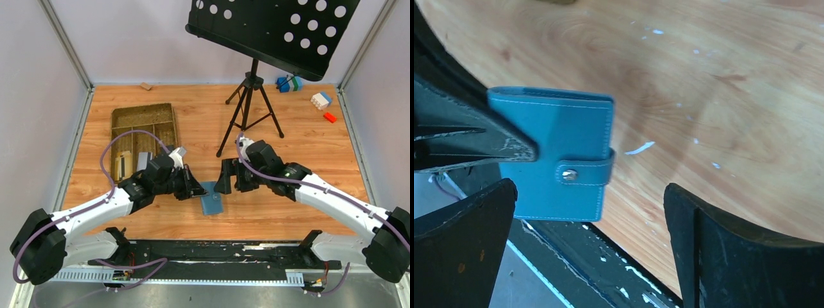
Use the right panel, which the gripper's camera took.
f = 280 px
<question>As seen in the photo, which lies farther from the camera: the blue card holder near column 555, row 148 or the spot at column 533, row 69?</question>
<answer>spot at column 533, row 69</answer>
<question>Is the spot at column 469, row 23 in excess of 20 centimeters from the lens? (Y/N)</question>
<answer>Y</answer>
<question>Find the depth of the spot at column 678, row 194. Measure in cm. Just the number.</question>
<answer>12</answer>
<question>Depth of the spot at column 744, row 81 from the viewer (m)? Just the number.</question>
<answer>0.22</answer>
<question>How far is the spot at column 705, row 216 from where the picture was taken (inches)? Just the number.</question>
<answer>4</answer>
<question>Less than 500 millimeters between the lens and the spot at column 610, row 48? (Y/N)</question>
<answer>Y</answer>
